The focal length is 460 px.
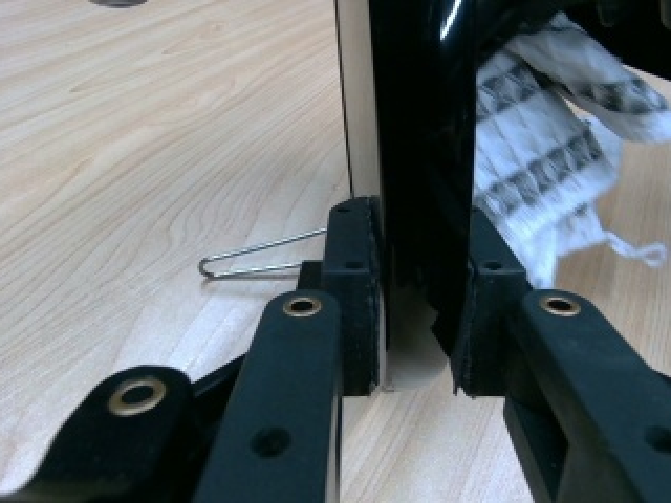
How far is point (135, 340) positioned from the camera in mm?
191

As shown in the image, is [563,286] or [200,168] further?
[200,168]

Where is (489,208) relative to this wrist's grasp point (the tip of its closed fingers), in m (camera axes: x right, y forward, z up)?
(0.043, 0.054, 0.011)

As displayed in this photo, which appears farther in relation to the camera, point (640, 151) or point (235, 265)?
point (640, 151)

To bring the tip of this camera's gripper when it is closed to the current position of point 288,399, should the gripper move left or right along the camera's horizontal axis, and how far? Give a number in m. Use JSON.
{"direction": "left", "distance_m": 0.019}

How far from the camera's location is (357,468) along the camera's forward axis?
16.5 centimetres

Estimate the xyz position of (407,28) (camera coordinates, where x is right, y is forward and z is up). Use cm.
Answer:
(1.0, 6.5, 3.2)

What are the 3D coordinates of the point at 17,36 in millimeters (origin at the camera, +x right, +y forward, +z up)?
(-226, 341, 153)

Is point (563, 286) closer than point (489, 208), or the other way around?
point (489, 208)

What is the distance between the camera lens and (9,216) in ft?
0.75

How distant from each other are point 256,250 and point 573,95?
154 mm

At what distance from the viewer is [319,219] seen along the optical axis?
24.8 cm

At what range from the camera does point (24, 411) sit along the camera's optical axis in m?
0.17

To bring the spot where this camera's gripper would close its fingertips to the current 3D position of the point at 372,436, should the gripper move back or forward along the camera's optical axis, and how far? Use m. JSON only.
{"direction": "forward", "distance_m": 0.066}

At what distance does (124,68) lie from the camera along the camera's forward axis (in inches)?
12.96

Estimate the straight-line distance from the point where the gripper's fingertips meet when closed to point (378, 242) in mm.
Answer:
18

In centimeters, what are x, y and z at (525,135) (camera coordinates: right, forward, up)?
(7.1, 16.5, 4.4)

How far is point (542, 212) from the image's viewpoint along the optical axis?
0.16 meters

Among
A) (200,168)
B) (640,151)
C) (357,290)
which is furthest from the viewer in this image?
(640,151)

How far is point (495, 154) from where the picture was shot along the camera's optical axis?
0.537 ft

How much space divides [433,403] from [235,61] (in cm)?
29.0

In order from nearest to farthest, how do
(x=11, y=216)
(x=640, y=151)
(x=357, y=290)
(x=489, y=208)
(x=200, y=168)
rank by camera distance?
(x=357, y=290)
(x=489, y=208)
(x=11, y=216)
(x=200, y=168)
(x=640, y=151)

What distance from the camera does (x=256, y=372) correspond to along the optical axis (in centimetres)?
6.3

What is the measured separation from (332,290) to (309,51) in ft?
1.12

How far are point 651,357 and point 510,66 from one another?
15.4 centimetres

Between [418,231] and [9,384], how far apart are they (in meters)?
0.17

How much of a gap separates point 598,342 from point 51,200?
254mm
